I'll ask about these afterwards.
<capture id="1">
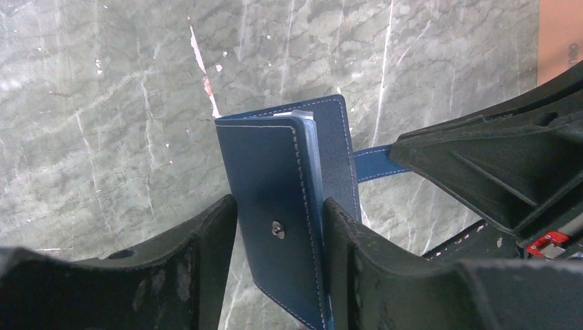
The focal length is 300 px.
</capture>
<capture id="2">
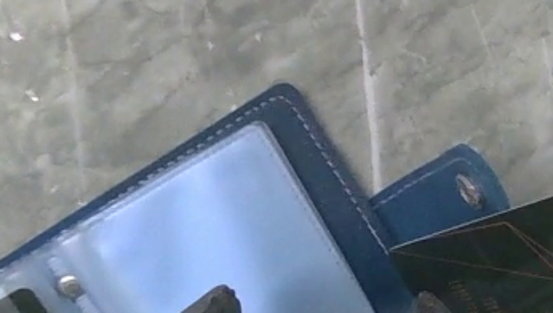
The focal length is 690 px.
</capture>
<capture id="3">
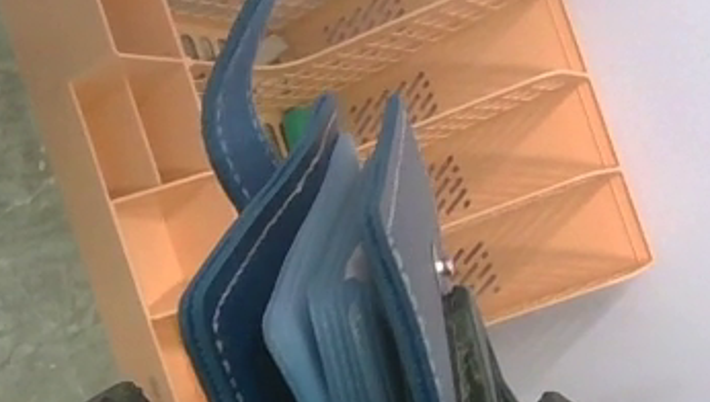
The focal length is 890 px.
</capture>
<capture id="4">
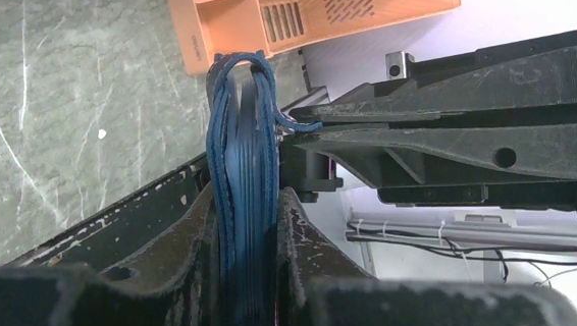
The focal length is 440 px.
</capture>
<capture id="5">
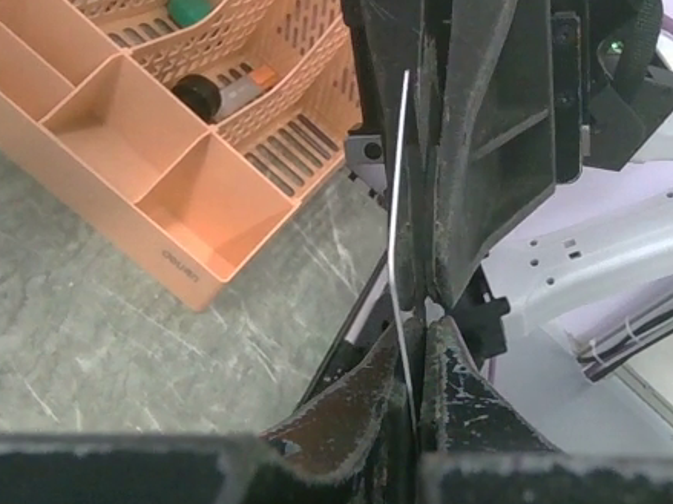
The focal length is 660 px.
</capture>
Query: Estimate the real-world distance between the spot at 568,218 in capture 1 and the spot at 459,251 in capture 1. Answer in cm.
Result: 17.2 centimeters
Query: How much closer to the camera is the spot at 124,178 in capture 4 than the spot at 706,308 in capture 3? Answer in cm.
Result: 24.1 centimeters
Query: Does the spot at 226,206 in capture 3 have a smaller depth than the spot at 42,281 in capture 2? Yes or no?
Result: No
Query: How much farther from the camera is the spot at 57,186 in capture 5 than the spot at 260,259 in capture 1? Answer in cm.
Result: 33.5 centimeters
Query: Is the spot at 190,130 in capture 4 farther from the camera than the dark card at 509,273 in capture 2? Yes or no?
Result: Yes
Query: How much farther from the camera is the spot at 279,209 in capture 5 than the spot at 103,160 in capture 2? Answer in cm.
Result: 32.2 centimeters
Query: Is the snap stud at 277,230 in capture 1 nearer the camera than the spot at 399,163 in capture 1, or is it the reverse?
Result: The snap stud at 277,230 in capture 1
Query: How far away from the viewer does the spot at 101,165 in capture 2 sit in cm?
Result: 19.0 centimeters
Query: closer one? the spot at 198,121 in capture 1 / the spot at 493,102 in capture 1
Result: The spot at 198,121 in capture 1
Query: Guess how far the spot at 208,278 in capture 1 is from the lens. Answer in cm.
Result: 9.7 centimeters
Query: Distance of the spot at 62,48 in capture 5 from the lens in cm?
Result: 51.1 centimeters
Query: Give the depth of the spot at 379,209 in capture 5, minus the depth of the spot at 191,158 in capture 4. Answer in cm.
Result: 18.0 centimeters
